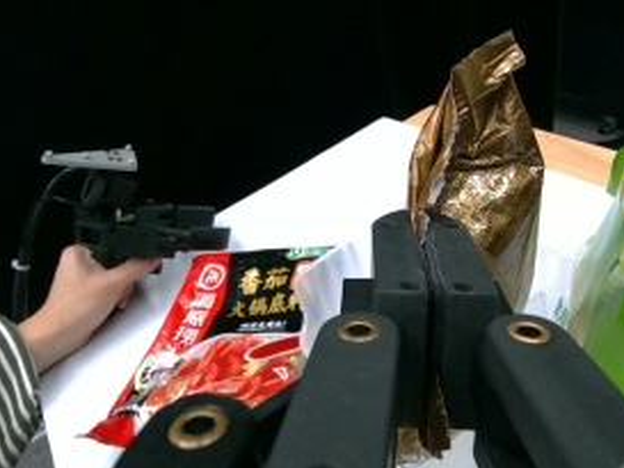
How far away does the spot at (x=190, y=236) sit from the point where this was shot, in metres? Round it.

0.50 m from the camera.

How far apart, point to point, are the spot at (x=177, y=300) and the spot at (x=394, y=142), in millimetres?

approx 325 mm

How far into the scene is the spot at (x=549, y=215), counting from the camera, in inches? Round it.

The depth is 17 in.

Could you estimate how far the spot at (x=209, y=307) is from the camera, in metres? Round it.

Close to 0.46 m.

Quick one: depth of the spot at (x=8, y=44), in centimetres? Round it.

94 cm, roughly.

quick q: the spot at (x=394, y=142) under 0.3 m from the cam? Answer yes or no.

no

